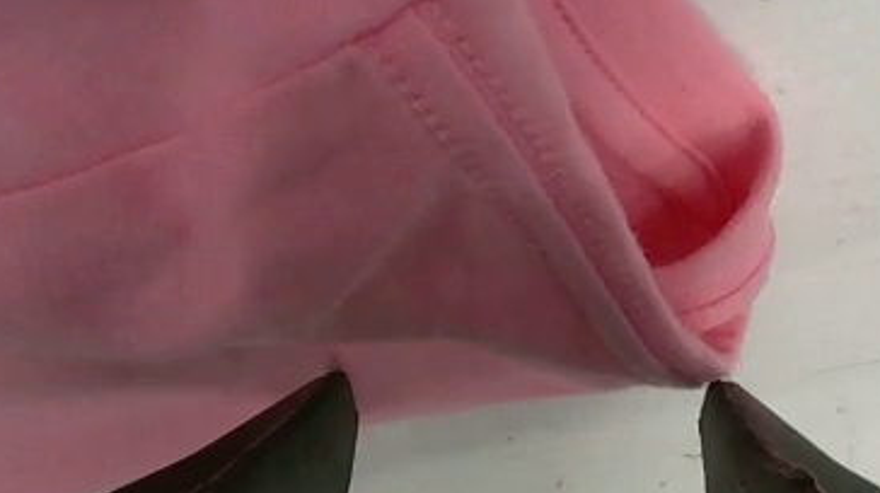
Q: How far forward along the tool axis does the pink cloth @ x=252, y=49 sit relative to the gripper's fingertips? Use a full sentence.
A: In the pointing direction, the distance still to close between the jaws and the pink cloth @ x=252, y=49 is 8 millimeters.
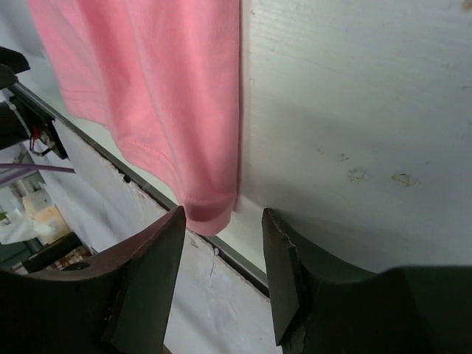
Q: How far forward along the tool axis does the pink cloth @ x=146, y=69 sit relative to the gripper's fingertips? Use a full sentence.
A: In the pointing direction, the distance still to close between the jaws and the pink cloth @ x=146, y=69 is 37 millimeters.
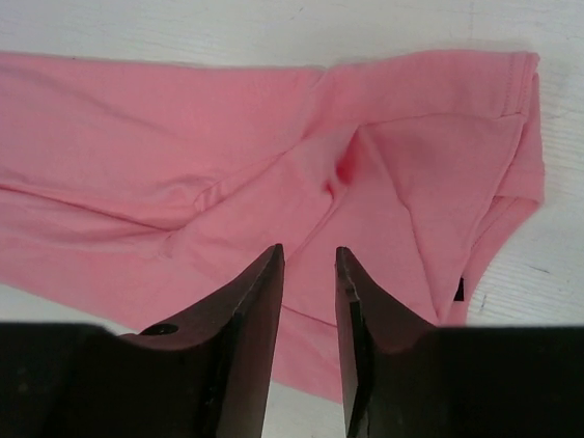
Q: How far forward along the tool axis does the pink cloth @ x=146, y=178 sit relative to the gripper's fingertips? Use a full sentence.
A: In the pointing direction, the distance still to close between the jaws and the pink cloth @ x=146, y=178 is 126 millimeters.
